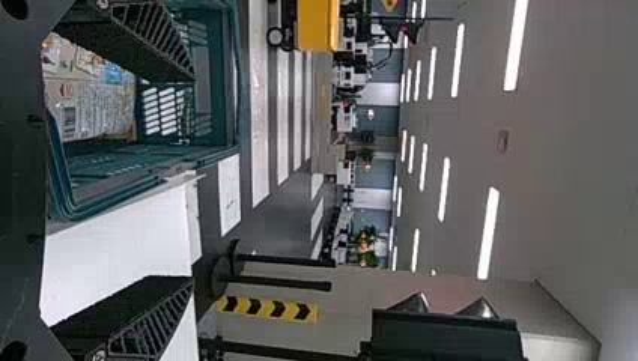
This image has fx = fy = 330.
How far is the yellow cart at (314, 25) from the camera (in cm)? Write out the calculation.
True span ≈ 60.1 cm
Endpoints: (280, 25), (337, 25)
Span in the image = 337 - 280 = 57 px
Distance = focal length × true span / span in the image = 330 × 60.1 / 57 = 347.9 cm
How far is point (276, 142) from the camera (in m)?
3.962
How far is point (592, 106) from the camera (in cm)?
234.9
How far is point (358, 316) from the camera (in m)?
2.384
